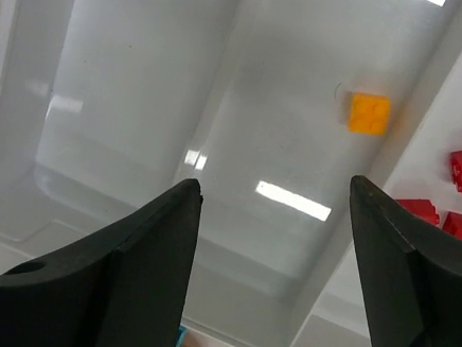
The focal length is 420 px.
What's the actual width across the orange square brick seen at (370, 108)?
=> 1.6 centimetres
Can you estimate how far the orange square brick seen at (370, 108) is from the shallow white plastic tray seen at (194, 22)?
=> 8.7 centimetres
